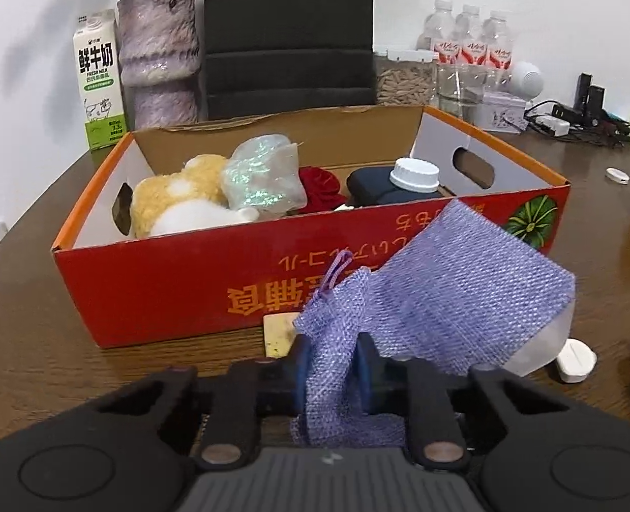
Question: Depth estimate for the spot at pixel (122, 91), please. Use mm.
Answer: 525 mm.

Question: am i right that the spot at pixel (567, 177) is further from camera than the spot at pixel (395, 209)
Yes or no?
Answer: Yes.

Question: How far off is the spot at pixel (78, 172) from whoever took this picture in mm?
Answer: 465 mm.

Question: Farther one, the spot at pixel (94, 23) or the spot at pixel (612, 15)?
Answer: The spot at pixel (612, 15).

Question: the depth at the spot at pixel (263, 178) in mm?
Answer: 242 mm.

